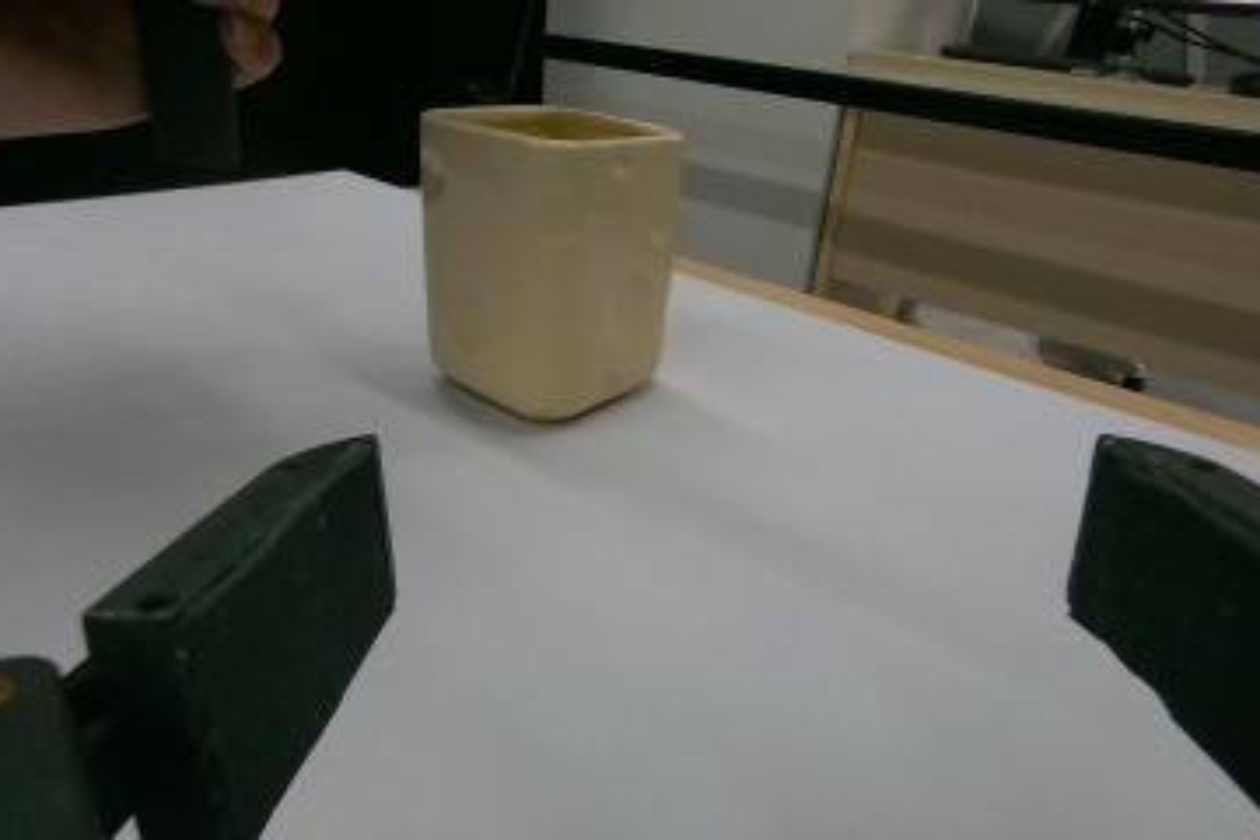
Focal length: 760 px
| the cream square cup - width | 9.7 centimeters |
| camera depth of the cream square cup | 25.3 centimeters |
